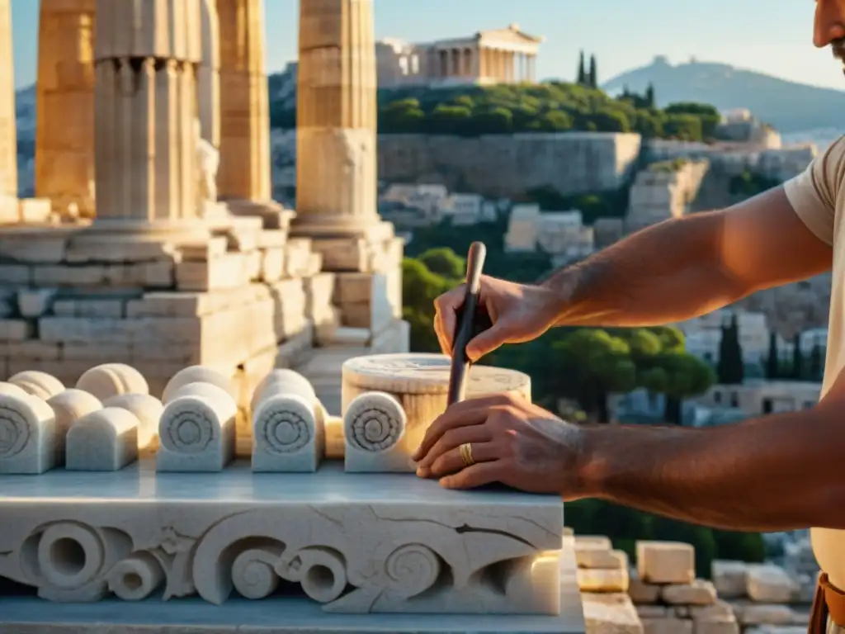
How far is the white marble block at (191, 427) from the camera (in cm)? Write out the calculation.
Opposite edges: (196, 382), (196, 472)
True span ≈ 21.0 cm
Span in the image = 472 - 382 = 90 px
Focal length ≈ 1340 px
Distance = focal length · true span / span in the image = 1340 · 21.0 / 90 = 312.7 cm
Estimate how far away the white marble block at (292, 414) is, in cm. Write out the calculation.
Opposite edges: (287, 369), (287, 472)
True span ≈ 24.0 cm
Span in the image = 472 - 369 = 103 px
Distance = focal length · true span / span in the image = 1340 · 24.0 / 103 = 312.2 cm
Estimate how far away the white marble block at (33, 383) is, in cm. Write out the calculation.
Opposite edges: (7, 379), (65, 388)
True span ≈ 16.6 cm
Span in the image = √((65 - 7)² + (388 - 379)²) = 59 px
Distance = focal length · true span / span in the image = 1340 · 16.6 / 59 = 377.0 cm
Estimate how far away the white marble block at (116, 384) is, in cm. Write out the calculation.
Opposite edges: (75, 387), (144, 377)
True span ≈ 21.6 cm
Span in the image = √((144 - 75)² + (387 - 377)²) = 70 px
Distance = focal length · true span / span in the image = 1340 · 21.6 / 70 = 413.5 cm
